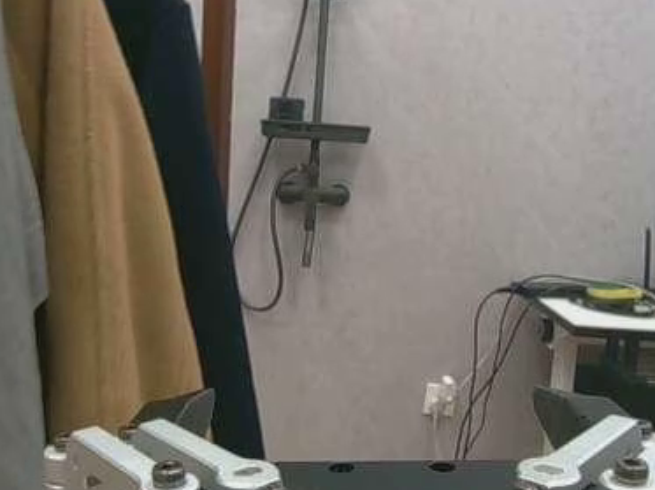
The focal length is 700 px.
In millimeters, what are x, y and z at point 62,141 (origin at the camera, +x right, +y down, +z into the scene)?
(-166, -65, 437)

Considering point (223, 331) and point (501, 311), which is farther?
point (501, 311)

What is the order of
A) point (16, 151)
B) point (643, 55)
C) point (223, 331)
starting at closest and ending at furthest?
point (16, 151)
point (223, 331)
point (643, 55)

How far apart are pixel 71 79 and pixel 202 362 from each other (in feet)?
0.817

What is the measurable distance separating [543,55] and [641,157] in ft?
1.281

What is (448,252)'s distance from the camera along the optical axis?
192.2 centimetres

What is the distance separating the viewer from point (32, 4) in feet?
1.424

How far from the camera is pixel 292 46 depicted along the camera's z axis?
1.866 metres

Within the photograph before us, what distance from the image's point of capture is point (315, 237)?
1.928 m

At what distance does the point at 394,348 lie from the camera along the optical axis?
195.6 centimetres

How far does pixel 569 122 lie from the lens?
1873mm

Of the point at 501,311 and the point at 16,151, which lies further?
the point at 501,311

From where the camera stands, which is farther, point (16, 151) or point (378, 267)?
point (378, 267)

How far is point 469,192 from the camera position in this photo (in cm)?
190.1

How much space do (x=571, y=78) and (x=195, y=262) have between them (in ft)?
5.181

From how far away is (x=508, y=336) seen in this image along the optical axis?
75.22 inches

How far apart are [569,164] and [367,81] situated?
0.597 meters

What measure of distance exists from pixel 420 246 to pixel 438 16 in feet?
2.045

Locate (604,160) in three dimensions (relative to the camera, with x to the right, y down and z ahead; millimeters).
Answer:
(761, -231, 1883)

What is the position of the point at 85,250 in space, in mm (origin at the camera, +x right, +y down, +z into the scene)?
(-154, 3, 443)

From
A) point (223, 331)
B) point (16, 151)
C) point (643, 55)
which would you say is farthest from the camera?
point (643, 55)

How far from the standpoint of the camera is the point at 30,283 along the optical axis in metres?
0.422

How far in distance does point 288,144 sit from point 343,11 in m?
0.386
